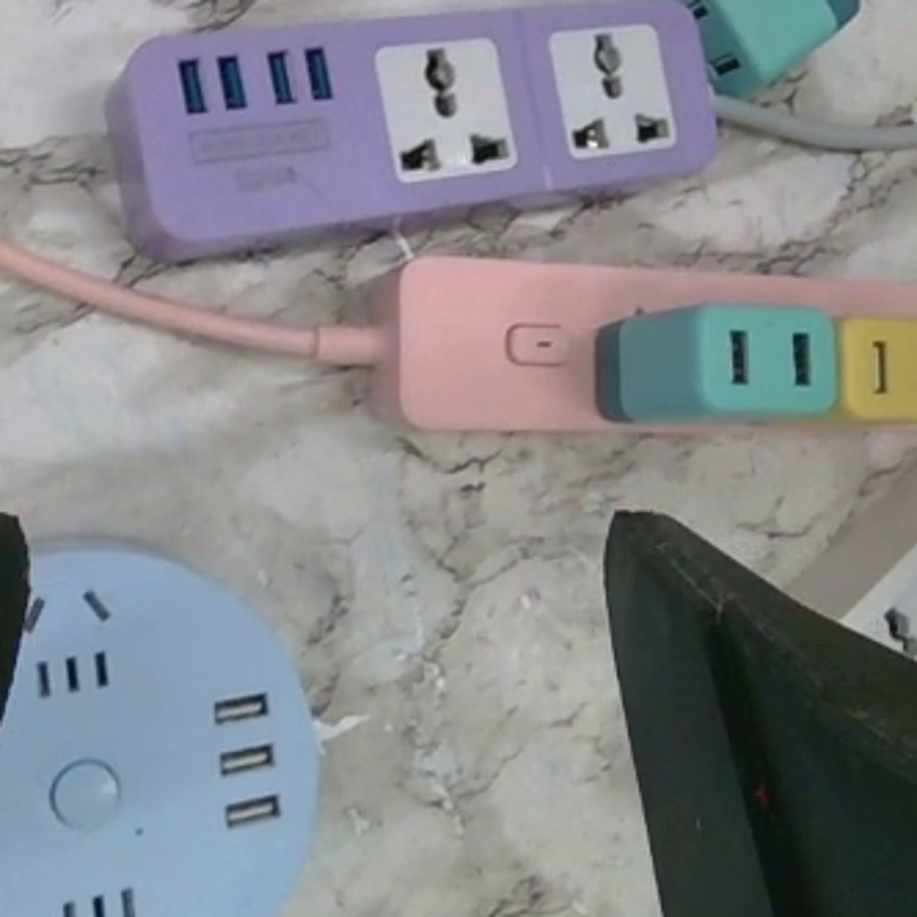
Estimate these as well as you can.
> Sanity check: how long is the small teal square plug seen at x=700, y=362 really in centimeters? Return JSON.
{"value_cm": 5.7}
> How much is the width of the small teal square plug seen at x=700, y=362 in centimeters? Return JSON.
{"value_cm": 2.6}
> So how far away from us is the pink plug adapter seen at x=488, y=320 in this picture in centimeters? Return JSON.
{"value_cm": 30.3}
